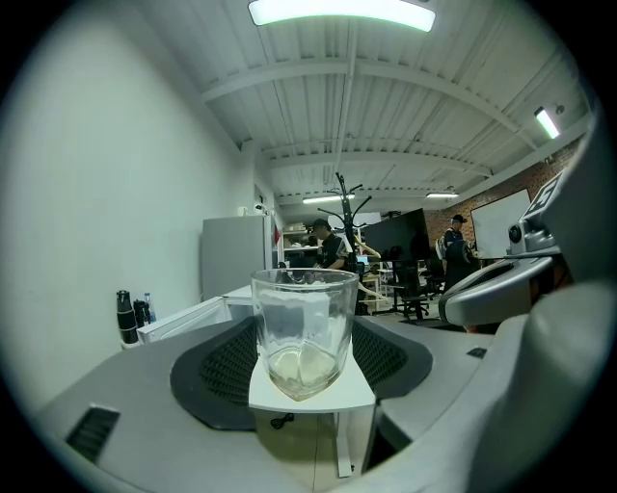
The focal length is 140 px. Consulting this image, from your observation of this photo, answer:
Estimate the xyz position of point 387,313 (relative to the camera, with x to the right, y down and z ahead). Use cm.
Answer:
(149.8, 126.0, 236.2)

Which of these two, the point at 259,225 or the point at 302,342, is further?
the point at 259,225

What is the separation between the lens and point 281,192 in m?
3.729

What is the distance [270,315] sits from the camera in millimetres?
67

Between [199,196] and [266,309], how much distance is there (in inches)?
54.46

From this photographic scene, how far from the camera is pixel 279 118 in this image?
1.527 metres

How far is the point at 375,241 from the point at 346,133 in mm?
2006

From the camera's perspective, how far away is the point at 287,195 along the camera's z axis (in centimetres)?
393.9

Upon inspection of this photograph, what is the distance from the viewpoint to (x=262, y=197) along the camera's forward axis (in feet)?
6.678

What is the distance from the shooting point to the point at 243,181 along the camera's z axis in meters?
1.690

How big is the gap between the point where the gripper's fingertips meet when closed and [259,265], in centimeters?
94.5

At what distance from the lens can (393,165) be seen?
8.461ft

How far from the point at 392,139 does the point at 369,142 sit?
1.316ft

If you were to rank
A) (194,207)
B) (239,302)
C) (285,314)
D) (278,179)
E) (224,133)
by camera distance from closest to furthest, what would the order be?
(285,314) → (239,302) → (194,207) → (224,133) → (278,179)

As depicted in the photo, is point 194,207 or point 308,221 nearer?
point 194,207

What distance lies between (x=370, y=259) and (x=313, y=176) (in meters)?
2.205

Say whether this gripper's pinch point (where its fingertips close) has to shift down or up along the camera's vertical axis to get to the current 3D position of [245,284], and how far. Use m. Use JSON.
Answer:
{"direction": "down", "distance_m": 0.222}

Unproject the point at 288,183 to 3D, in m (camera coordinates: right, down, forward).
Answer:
(-0.421, -1.496, 3.305)

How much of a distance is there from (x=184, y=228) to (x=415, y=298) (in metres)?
2.051

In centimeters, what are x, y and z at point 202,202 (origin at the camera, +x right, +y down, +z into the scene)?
(-89.8, -37.6, 108.4)

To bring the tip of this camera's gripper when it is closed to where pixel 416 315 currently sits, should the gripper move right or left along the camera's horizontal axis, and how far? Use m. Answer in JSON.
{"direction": "right", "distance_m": 1.055}

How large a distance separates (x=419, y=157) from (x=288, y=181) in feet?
9.407

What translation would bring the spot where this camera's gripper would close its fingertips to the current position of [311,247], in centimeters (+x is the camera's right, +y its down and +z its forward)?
(13.8, 0.3, 374.4)

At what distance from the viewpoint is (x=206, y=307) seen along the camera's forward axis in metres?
0.394

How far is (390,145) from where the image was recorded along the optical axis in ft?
6.750

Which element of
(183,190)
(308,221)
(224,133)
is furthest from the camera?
(308,221)

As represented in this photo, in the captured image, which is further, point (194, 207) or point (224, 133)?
point (224, 133)
